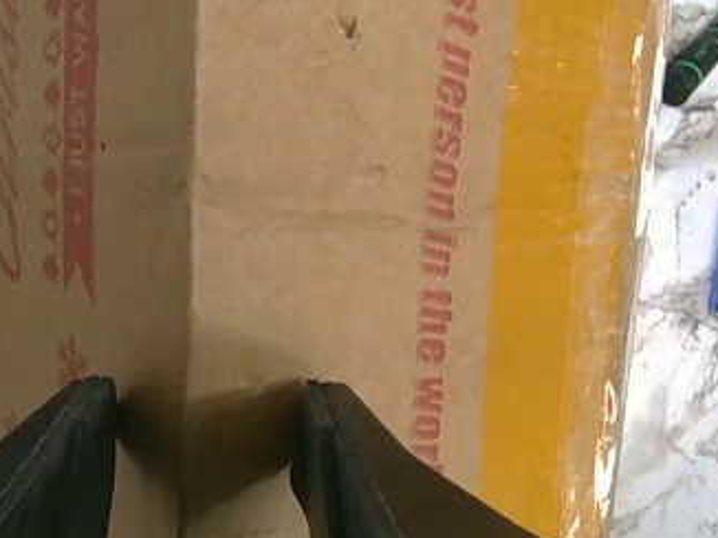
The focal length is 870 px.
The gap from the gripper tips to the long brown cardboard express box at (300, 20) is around 6.4 cm.
